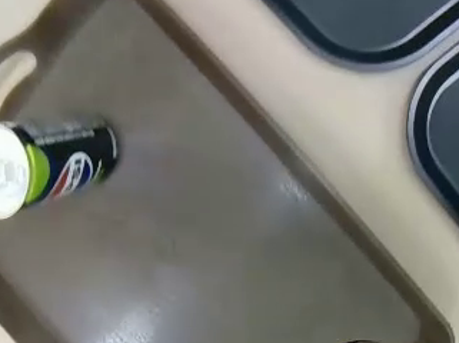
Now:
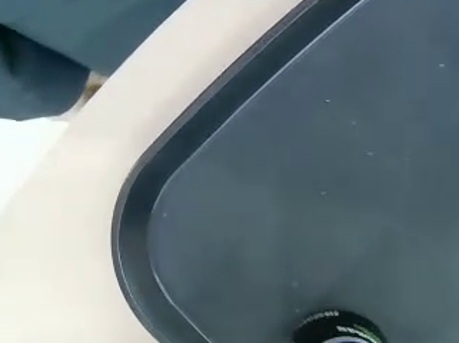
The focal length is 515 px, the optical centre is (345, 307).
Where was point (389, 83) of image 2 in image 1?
out of view
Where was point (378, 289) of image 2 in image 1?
out of view
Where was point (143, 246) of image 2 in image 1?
out of view
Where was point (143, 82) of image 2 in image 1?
out of view
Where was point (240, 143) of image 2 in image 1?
out of view
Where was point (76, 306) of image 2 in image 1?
out of view
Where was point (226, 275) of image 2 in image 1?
out of view
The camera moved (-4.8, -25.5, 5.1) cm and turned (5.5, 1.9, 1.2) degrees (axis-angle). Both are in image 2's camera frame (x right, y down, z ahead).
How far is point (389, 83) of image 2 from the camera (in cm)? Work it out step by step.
Same point in image 1: out of view, so can't triangulate
Depth ≈ 20.9 cm
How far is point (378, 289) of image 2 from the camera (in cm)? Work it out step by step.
Same point in image 1: out of view, so can't triangulate
Depth ≈ 23.7 cm
